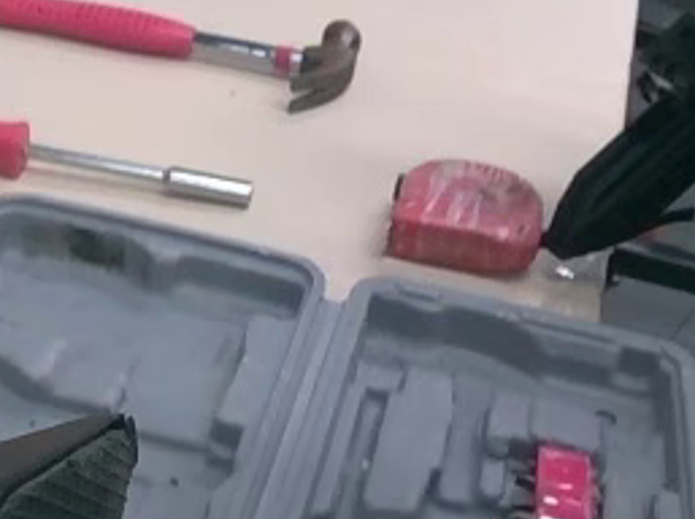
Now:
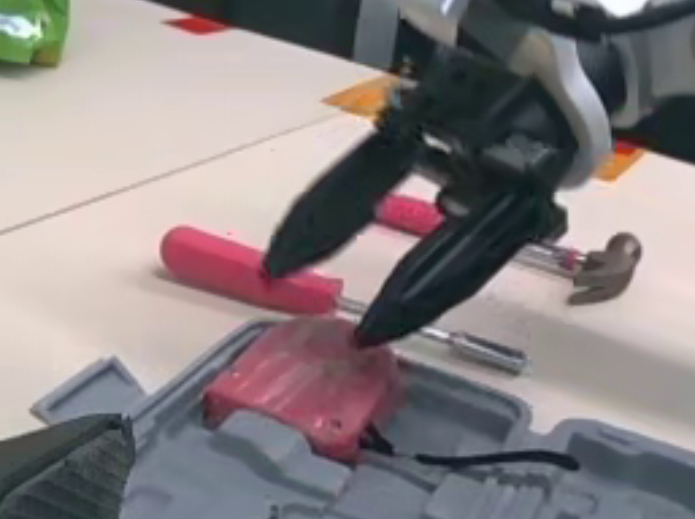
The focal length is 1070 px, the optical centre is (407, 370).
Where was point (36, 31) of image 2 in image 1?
out of view
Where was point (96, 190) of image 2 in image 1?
out of view
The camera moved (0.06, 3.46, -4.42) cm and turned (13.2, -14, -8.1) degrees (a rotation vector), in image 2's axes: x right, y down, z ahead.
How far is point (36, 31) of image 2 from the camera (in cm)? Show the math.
Same point in image 1: out of view, so can't triangulate
Estimated depth ≈ 69.6 cm
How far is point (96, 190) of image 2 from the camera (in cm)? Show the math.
Same point in image 1: out of view, so can't triangulate
Estimated depth ≈ 55.4 cm
